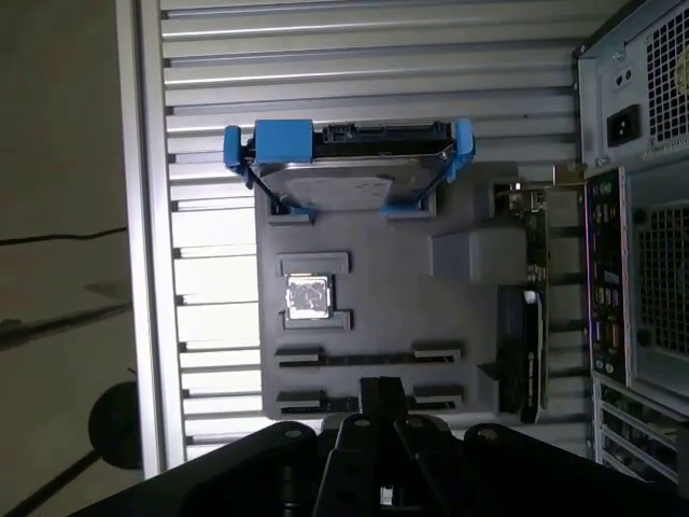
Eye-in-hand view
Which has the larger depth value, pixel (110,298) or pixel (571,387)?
pixel (110,298)

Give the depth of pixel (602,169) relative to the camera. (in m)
approx. 0.320 meters

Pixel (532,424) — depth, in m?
approx. 0.358 meters

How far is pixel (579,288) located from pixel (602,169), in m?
approx. 0.099 meters

